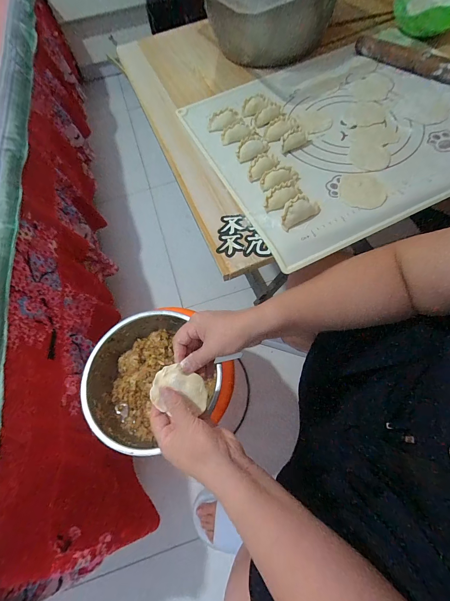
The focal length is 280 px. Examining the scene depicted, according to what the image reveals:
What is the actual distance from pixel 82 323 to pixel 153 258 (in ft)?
1.753

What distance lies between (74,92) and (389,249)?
152.1cm

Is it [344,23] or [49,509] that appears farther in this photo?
[344,23]

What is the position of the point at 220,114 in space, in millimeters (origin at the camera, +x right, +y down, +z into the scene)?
(-8, -321, 478)

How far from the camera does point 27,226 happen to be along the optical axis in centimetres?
59.5

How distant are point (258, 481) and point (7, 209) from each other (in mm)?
644

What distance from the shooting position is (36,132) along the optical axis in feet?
2.561

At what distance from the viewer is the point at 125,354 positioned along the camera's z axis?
51.8 centimetres

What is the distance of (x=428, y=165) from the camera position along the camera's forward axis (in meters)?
0.408

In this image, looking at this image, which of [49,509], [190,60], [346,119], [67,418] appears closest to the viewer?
[49,509]

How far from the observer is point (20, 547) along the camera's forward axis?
0.363 meters

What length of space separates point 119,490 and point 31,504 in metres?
0.186

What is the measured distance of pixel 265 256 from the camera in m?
0.367

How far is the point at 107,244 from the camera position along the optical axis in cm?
107.2

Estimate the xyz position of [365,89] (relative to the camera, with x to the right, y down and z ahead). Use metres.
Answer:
(0.255, -0.383, 0.502)

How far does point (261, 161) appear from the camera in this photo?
42.1cm

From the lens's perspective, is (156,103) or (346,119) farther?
(156,103)

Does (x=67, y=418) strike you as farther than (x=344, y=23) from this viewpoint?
No

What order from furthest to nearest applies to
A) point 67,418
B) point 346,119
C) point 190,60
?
point 190,60 > point 67,418 > point 346,119

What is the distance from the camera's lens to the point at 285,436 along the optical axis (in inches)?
29.53

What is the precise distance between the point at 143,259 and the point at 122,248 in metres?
0.089

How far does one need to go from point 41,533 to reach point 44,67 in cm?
142.8

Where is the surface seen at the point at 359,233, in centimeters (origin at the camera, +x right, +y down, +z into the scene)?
(18.1, -9.0, 37.4)
